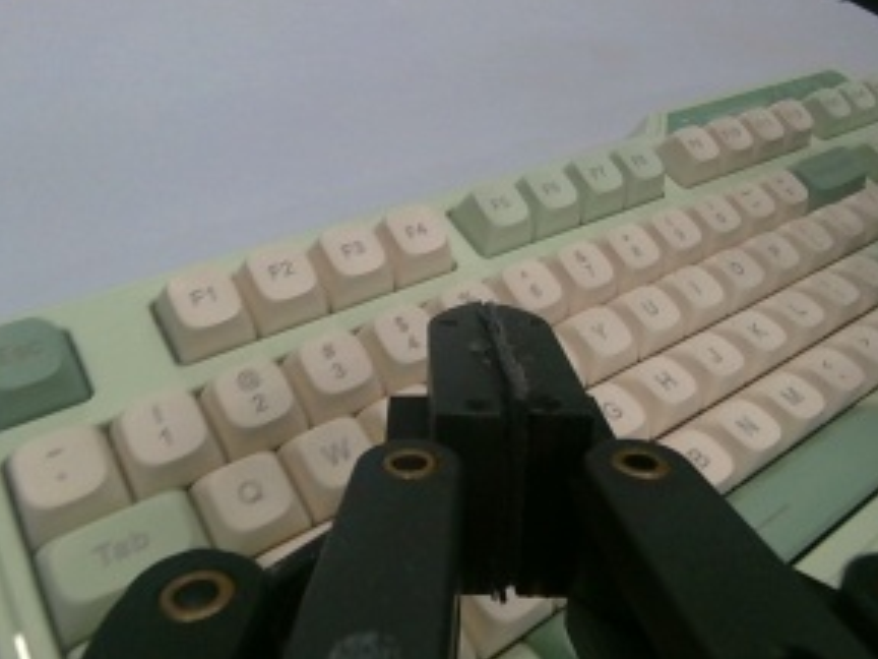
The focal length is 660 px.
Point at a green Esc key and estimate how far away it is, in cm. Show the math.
Location: (25, 370)
Opposite edges: (12, 325), (42, 415)
Size in the image = sqrt((42 - 12)^2 + (415 - 325)^2) = 95 px
True size ≈ 1.9 cm
Depth = focal length * true size / size in the image = 660 * 1.9 / 95 = 13.2 cm
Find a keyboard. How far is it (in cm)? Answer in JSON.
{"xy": [803, 343], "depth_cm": 18.3}
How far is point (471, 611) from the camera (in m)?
0.119
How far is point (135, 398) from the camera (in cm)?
13.8
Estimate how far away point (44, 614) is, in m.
0.111
